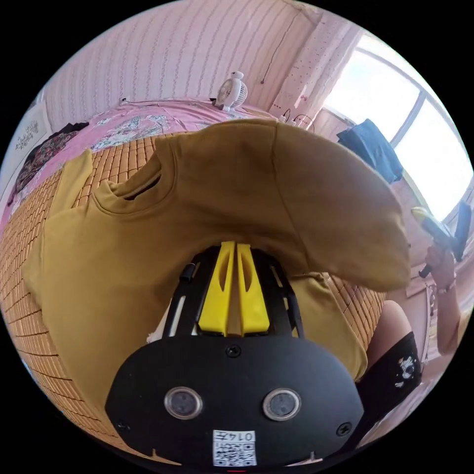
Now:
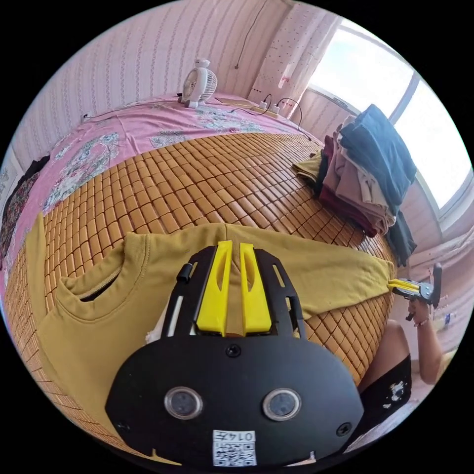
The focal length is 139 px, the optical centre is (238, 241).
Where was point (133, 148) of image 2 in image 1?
[183, 127]
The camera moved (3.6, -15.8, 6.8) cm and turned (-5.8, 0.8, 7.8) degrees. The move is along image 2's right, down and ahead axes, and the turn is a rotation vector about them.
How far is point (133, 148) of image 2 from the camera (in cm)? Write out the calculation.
Same point in image 1: (183, 127)
Lens distortion: too large to triangulate
Depth: about 27.6 cm
